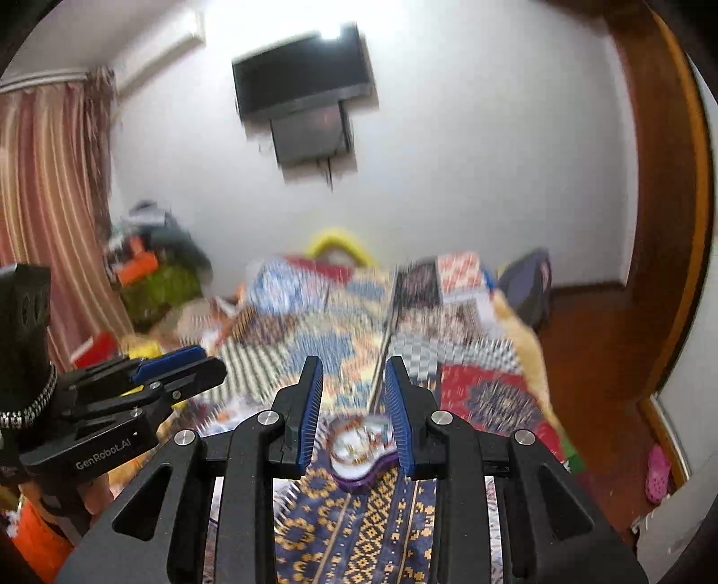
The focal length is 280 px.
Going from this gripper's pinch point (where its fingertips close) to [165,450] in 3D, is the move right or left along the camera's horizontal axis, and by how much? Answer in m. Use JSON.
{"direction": "left", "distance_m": 0.054}

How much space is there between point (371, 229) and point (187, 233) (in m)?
1.195

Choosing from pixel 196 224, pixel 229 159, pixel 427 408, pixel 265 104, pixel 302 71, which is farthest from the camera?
pixel 196 224

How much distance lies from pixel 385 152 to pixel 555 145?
3.279 ft

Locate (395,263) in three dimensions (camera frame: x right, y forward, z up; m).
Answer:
(0.260, 1.559, 0.196)

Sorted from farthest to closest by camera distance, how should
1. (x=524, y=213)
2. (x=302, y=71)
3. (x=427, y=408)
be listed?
(x=524, y=213), (x=302, y=71), (x=427, y=408)

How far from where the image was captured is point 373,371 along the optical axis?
0.422 m

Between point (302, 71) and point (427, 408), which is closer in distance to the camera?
point (427, 408)

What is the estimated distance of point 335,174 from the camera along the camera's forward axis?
1375 mm

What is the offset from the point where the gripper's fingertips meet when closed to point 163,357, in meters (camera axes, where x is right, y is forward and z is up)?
(-0.129, 0.026, -0.004)

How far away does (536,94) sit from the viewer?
93.7cm

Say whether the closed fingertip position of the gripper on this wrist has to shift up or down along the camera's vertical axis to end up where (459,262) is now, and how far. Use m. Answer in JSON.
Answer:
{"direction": "up", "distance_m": 0.141}

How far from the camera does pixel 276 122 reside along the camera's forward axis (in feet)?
3.956

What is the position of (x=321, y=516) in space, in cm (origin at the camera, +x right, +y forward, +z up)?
(-3.0, 22.2, -22.7)

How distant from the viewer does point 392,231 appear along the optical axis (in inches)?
58.06

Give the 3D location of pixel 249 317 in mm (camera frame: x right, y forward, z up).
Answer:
(-258, 683, -52)

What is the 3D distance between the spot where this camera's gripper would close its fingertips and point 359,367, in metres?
0.313

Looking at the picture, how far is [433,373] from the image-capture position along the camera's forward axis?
1.268 ft

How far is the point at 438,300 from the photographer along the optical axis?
2.380 ft

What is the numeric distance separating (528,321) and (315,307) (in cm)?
111.9

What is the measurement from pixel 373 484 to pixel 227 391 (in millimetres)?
329

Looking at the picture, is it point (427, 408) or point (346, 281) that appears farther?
point (346, 281)

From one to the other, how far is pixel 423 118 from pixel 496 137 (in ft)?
1.311

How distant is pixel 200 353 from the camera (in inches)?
6.91

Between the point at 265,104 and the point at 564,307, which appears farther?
the point at 564,307

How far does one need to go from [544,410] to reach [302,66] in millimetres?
1617

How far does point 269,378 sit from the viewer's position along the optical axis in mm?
462
